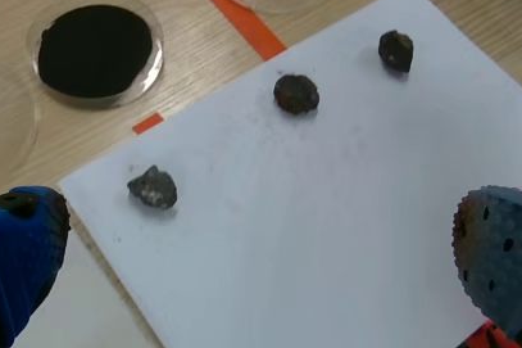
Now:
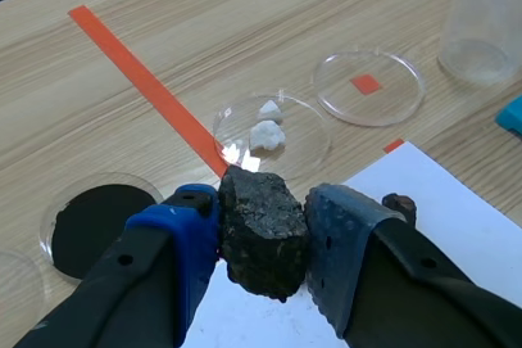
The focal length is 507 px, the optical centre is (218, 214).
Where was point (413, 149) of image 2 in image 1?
out of view
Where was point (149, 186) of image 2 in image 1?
[143, 9]
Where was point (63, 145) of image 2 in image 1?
out of view
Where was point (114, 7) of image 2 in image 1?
out of view
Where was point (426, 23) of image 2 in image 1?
out of view
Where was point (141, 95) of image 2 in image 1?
out of view
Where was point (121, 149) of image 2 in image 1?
out of view
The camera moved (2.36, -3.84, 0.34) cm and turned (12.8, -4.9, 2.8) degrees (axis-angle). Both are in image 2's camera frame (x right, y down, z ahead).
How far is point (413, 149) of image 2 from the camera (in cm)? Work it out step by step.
Same point in image 1: out of view, so can't triangulate
Depth by eye ≈ 38.5 cm
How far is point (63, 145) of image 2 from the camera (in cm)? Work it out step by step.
Same point in image 1: out of view, so can't triangulate
Depth by eye ≈ 40.3 cm
